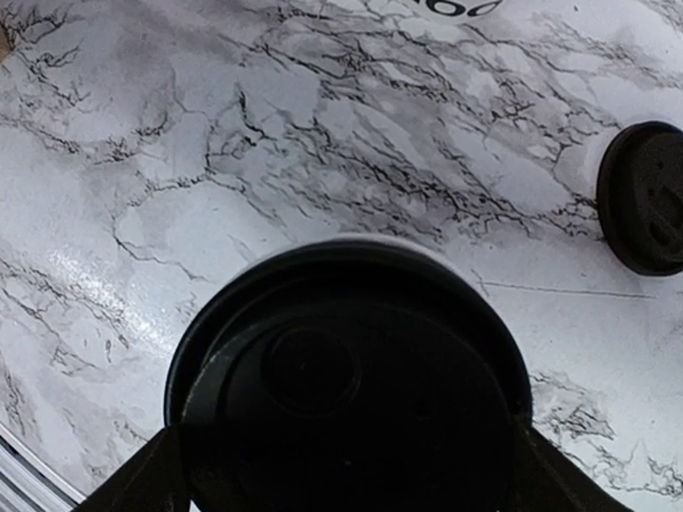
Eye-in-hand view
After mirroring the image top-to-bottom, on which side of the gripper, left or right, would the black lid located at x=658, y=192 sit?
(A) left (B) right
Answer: (B)
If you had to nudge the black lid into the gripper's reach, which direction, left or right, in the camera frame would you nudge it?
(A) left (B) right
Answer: (A)
